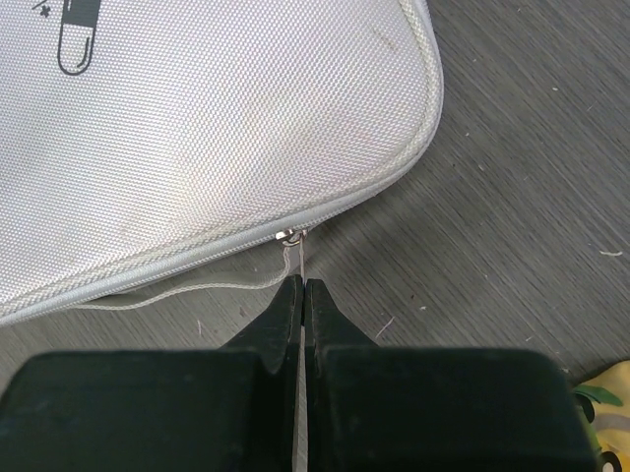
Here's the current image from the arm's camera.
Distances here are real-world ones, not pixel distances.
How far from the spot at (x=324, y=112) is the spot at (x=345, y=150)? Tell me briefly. Around 1.6 centimeters.
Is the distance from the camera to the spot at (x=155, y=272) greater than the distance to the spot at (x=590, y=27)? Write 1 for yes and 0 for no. 0
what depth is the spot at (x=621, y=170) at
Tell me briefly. Looks like 22.2 centimeters.
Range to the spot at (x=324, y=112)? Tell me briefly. Estimated at 13.8 centimeters.
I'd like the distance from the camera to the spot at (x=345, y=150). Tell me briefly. The camera is 13.7 centimeters from the spot at (x=345, y=150).
